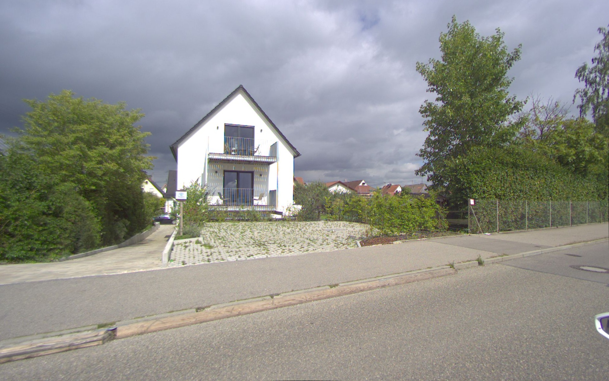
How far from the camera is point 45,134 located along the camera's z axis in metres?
12.3

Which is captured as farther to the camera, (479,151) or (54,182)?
(479,151)

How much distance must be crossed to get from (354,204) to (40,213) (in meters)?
13.6

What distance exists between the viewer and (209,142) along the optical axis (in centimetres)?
1988

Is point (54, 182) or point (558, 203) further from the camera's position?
point (558, 203)

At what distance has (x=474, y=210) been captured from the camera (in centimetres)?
1205

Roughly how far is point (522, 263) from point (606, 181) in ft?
61.6

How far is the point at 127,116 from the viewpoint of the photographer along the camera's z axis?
15116 mm

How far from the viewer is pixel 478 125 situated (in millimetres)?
14041

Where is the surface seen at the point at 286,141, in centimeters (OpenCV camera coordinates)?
(-141, -337, 2131)

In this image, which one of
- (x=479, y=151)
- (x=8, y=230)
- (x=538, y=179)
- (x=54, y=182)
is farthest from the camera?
(x=538, y=179)

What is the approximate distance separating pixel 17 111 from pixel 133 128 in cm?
438

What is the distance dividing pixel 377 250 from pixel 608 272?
4.48 metres

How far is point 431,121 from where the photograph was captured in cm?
1446

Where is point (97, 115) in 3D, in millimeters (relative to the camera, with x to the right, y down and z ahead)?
(-9547, -3402, 14245)

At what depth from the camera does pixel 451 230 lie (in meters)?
11.0

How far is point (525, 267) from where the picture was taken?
661cm

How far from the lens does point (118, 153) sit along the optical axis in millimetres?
14930

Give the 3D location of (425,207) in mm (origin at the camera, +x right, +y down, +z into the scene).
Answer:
(4243, 505, 11175)

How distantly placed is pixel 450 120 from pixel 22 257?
16468 millimetres

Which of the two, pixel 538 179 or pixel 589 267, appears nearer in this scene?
pixel 589 267

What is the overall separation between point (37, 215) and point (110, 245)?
6.19m

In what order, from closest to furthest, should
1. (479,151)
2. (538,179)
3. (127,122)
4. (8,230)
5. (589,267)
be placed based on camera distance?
(589,267) → (8,230) → (479,151) → (538,179) → (127,122)
